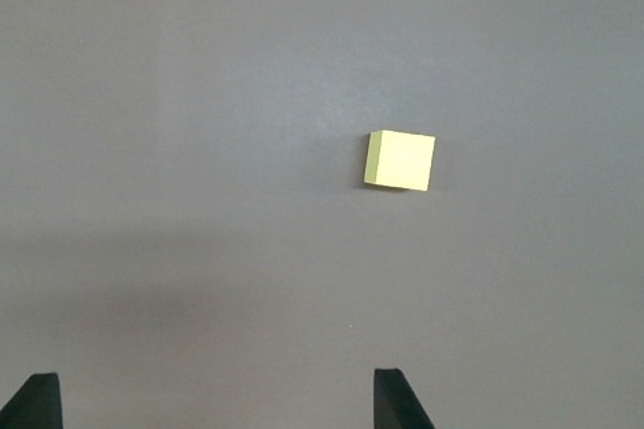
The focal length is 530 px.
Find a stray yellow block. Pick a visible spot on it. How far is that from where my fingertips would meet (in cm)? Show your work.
Where the fingertips would meet: at (218, 380), depth ≈ 16.4 cm
Stray yellow block: at (401, 157), depth ≈ 59.6 cm
Forward = object depth − fingertip depth = 59.6 − 16.4 = 43.2 cm
Right of the fingertips ≈ 17.7 cm
Down from the fingertips ≈ -9.2 cm
Straight-line distance = √(forward² + right² + down²) = √(43.2² + 17.7² + (-9.2)²) = 47.6 cm
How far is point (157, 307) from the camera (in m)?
0.665
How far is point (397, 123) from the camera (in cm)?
65.3
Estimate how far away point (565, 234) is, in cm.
66.5
